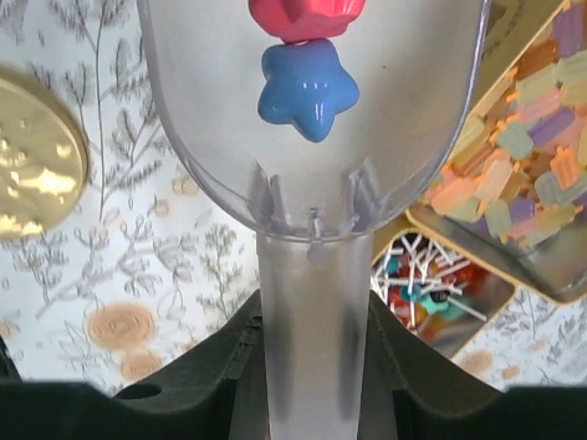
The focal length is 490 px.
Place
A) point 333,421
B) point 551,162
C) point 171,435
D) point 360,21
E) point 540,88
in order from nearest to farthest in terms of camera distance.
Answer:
point 171,435 → point 360,21 → point 333,421 → point 540,88 → point 551,162

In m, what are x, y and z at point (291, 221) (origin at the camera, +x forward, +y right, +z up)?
(0.094, 0.000, 0.000)

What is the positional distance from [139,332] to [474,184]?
0.226 m

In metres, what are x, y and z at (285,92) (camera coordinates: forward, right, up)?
(0.084, -0.001, 0.022)

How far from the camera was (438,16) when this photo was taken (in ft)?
0.274

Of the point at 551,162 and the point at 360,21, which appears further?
the point at 551,162

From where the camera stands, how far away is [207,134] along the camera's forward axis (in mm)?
89

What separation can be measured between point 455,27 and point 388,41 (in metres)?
0.013

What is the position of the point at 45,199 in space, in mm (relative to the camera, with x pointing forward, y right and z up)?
(234, -116, 9)

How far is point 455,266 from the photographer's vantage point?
0.323m

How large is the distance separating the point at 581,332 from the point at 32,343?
457mm

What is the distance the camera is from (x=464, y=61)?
0.287 feet

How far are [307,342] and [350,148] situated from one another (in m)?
0.045

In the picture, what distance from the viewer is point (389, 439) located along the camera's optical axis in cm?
6.9

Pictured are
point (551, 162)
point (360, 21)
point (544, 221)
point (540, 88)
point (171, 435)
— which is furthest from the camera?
point (544, 221)

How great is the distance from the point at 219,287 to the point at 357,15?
0.243 metres

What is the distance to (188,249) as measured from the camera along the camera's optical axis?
28.3 centimetres

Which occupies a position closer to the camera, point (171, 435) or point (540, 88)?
point (171, 435)

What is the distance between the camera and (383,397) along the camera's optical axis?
75mm

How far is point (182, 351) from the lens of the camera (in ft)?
1.076

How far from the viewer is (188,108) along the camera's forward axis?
8.8cm

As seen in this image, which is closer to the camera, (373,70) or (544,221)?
(373,70)

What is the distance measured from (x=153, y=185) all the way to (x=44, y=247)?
67 millimetres
